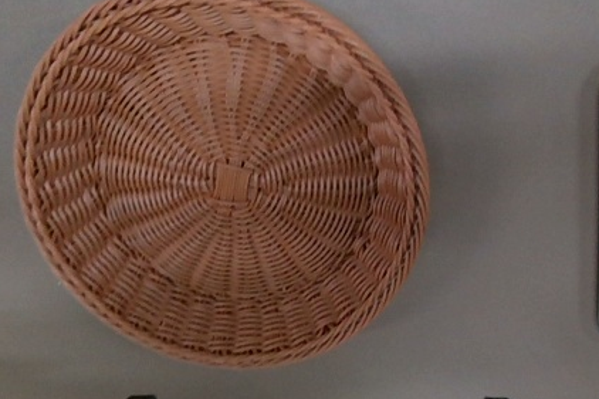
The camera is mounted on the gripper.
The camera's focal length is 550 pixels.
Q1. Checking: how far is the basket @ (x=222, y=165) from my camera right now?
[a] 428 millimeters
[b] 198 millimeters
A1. [a]

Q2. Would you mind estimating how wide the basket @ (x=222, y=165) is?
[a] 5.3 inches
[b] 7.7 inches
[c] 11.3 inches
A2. [c]

